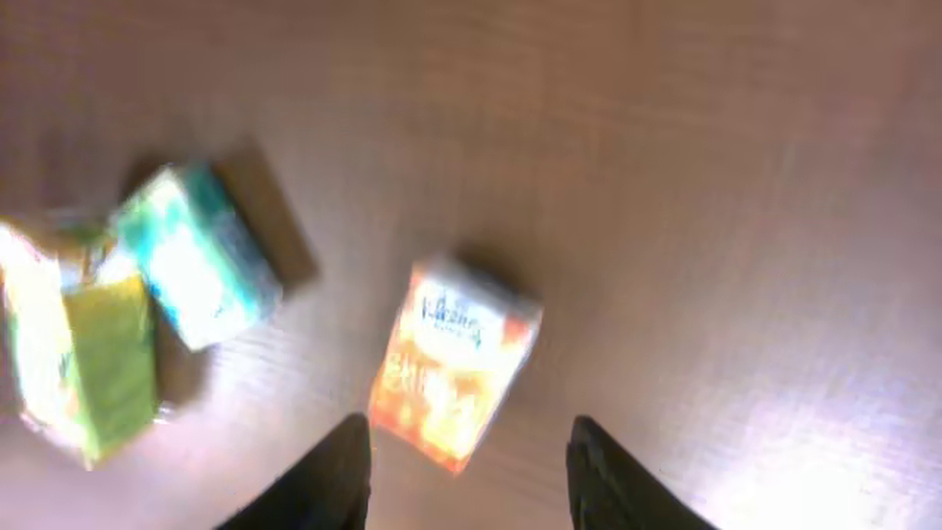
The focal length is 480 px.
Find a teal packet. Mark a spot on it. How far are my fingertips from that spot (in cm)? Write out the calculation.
Where the fingertips would meet: pixel (465, 438), depth ≈ 9.5 cm
Teal packet: pixel (181, 230), depth ≈ 22.0 cm
Forward = object depth - fingertip depth = 22.0 - 9.5 = 12.5 cm
Right of the fingertips ≈ -13.2 cm
Down from the fingertips ≈ -5.0 cm
Total distance = sqrt(forward^2 + right^2 + down^2) = sqrt(12.5^2 + (-13.2)^2 + (-5.0)^2) = 18.9 cm
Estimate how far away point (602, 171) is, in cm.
18.1
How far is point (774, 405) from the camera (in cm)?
18.5
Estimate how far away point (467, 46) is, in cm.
18.4
